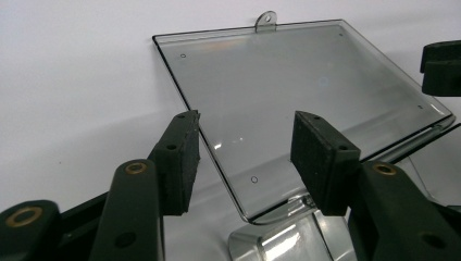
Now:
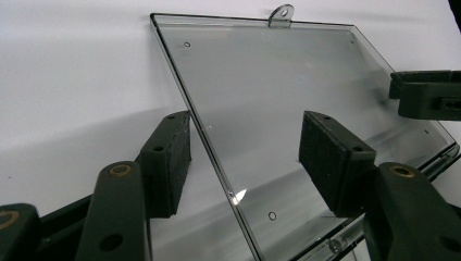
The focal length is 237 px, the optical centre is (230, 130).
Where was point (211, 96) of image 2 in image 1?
[207, 95]
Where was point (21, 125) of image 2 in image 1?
[62, 129]
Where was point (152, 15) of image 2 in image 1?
[154, 37]
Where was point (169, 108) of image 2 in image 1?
[173, 109]
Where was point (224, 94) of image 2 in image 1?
[218, 92]
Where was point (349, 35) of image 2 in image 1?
[339, 29]
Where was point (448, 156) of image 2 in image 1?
[440, 126]
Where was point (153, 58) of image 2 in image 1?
[156, 70]
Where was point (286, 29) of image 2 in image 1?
[273, 32]
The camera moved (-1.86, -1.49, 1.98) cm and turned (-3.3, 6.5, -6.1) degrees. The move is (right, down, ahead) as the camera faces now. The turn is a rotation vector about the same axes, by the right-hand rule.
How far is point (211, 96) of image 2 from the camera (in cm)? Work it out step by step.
Match in image 1: (207, 95)
Lens distortion: small
Without the rotation = (207, 95) rotated by (3.3, -6.5, 6.1) degrees = (184, 76)
Shift in x = 184 - 211 = -27 px
Pixels from centre = 184 - 230 = -46 px
Depth = (focal length * move right - pixels from centre * move ahead) / shift = (237 * (-1.86) - (-46) * 1.98) / (-27) = (-440.82 - (-91.08)) / (-27) = -349.74 / (-27) = 13.0 cm
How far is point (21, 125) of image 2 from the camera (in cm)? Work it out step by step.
Match in image 1: (62, 129)
Lens distortion: small
Without the rotation = (62, 129) rotated by (3.3, -6.5, 6.1) degrees = (19, 93)
Shift in y = 93 - 125 = -32 px
Pixels from centre = 93 - 130 = -37 px
Depth = (focal length * move down - pixels from centre * move ahead) / shift = (237 * (-1.49) - (-37) * 1.98) / (-32) = (-353.13 - (-73.26)) / (-32) = -279.87 / (-32) = 8.7 cm
